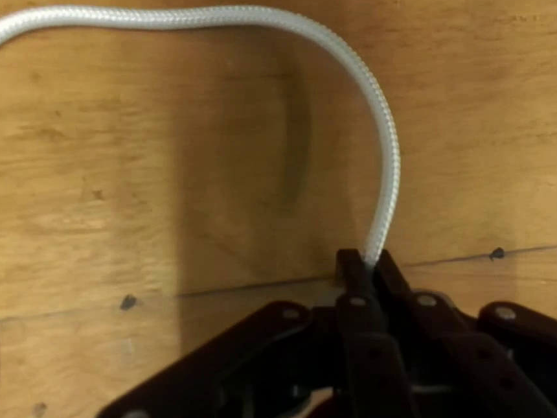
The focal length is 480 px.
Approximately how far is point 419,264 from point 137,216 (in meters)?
0.11

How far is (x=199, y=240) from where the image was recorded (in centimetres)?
17.6

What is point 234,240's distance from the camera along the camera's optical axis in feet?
0.58

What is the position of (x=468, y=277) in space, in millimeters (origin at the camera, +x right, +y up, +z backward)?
(76, -27, -190)

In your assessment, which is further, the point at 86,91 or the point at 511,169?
the point at 511,169

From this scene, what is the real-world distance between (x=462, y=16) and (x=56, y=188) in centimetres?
16.9

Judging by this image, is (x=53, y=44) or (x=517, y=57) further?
(x=517, y=57)

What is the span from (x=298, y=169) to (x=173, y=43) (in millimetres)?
66

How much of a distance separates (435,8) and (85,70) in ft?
0.45

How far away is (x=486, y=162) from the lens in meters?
0.19

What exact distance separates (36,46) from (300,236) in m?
0.12

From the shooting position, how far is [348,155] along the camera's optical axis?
7.26 inches

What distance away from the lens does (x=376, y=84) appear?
175mm

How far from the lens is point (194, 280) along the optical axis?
0.578ft

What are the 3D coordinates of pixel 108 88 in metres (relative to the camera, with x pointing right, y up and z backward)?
(-0.062, 0.044, -0.173)

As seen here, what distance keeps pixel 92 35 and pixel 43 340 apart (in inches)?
4.36

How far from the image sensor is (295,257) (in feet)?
0.59

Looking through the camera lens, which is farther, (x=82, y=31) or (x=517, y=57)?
(x=517, y=57)

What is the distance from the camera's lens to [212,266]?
6.96 inches

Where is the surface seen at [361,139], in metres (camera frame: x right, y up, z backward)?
(0.032, 0.027, -0.185)

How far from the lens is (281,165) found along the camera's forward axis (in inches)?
7.12
